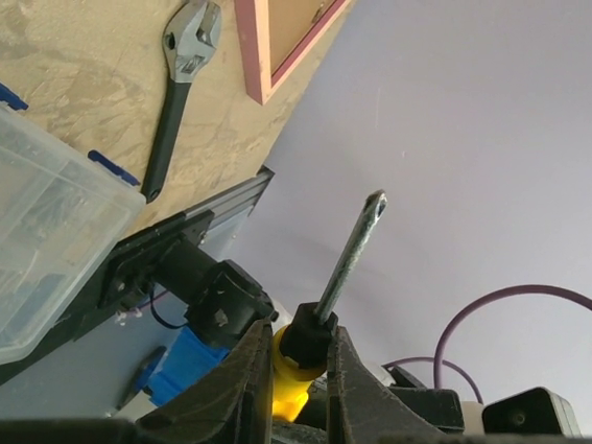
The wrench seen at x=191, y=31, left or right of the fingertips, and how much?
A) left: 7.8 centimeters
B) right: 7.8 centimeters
A)
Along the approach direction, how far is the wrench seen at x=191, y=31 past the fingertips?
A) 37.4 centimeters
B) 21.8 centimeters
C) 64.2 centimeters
B)
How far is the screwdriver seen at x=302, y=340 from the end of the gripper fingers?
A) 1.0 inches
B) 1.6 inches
A)
